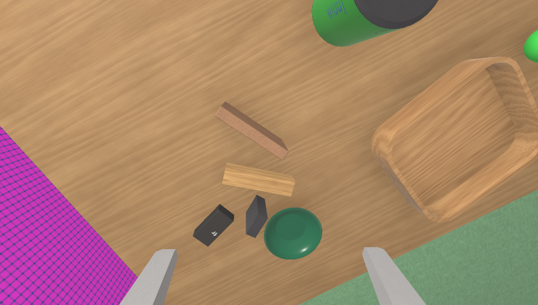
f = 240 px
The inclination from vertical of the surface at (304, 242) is 57°.
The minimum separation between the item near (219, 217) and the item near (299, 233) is 4.3cm.
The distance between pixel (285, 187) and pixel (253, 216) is 5.5cm.
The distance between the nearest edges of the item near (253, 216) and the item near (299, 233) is 1.5cm.
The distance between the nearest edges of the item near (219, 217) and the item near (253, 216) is 1.6cm.
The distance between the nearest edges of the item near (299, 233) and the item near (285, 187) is 1.8cm.
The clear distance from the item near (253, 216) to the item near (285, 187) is 1.5cm.
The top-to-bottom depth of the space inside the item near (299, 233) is 1.8cm.
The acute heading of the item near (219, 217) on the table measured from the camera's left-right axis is 46°.
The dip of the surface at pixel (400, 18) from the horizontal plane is 1°.
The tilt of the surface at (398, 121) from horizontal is 90°.
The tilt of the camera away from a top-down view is 18°.
